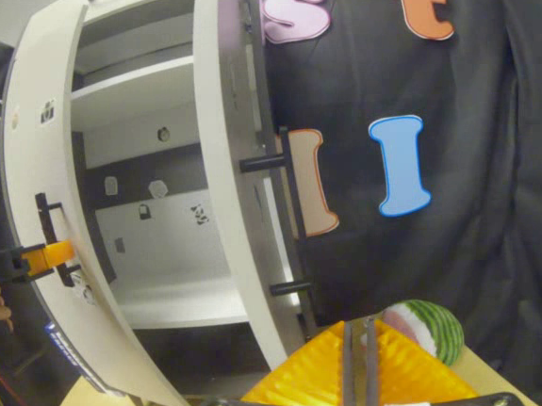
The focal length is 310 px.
If I'm looking through this camera, how far away is point [366, 278]? A rough figure will do. Answer in a sentence.
Answer:
Relative to the camera, point [366, 278] sits at a depth of 80 cm.
Distance from camera to point [117, 158]: does it exceed 90 cm?
Answer:
no
Of point [471, 24] and point [524, 22], which is a longer way from the camera? Answer in a sentence.
Answer:
Of point [471, 24] and point [524, 22], the one farther from the camera is point [471, 24].
